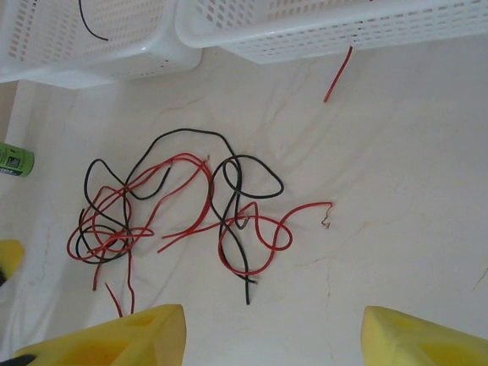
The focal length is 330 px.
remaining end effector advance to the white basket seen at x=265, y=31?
0.247 meters
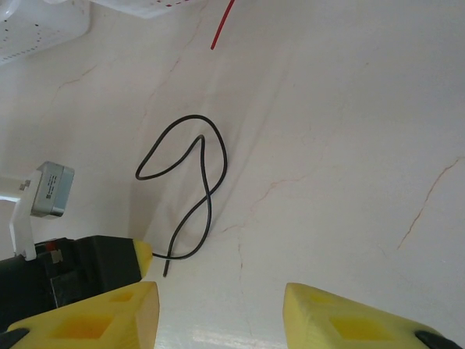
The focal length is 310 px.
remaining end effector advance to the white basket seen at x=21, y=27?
0.294 meters
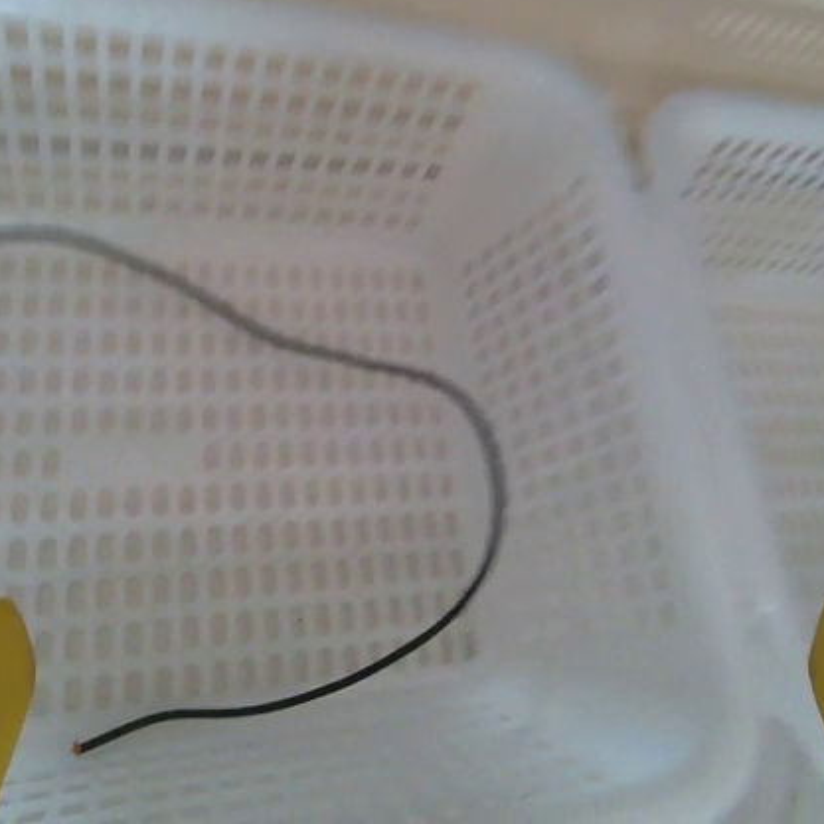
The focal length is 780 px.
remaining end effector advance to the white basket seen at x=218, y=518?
0.164 meters
